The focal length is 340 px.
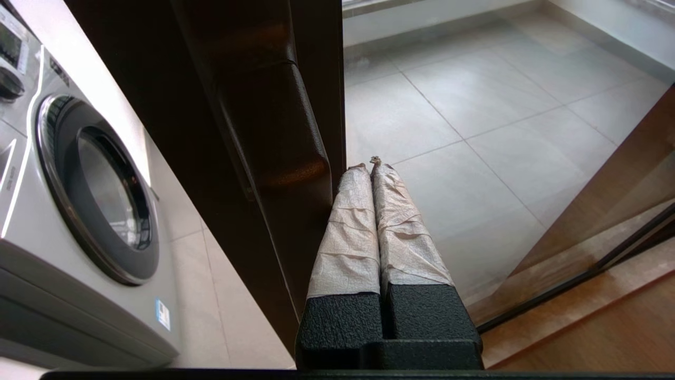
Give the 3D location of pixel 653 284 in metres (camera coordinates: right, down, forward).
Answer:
(1.070, 0.308, 1.154)

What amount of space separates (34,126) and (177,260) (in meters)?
0.75

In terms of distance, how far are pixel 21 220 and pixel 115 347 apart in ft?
1.33

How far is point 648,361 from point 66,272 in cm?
151.7

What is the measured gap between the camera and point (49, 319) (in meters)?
0.60

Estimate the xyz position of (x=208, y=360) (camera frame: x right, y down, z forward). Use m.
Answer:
(-0.409, 0.524, 1.074)

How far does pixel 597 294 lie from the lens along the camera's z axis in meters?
1.14

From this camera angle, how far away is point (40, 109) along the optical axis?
64.4 cm

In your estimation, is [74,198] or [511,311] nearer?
[74,198]

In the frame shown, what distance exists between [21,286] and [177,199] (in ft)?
3.08

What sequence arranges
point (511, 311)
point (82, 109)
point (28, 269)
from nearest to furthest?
point (28, 269), point (82, 109), point (511, 311)

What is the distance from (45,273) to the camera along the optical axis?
1.827 ft

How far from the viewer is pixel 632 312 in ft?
3.63

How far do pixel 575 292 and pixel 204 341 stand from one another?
1.26 m

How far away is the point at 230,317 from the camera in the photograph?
115.9 centimetres

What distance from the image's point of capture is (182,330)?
3.684 feet

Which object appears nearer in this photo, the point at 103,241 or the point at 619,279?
the point at 103,241

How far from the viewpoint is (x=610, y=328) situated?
3.550ft

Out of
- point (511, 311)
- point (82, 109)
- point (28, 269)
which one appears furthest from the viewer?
point (511, 311)

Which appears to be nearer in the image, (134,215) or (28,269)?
(28,269)

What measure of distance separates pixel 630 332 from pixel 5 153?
5.336 ft

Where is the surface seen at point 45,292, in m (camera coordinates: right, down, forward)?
(-0.495, 0.165, 0.574)

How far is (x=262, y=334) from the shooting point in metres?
1.13
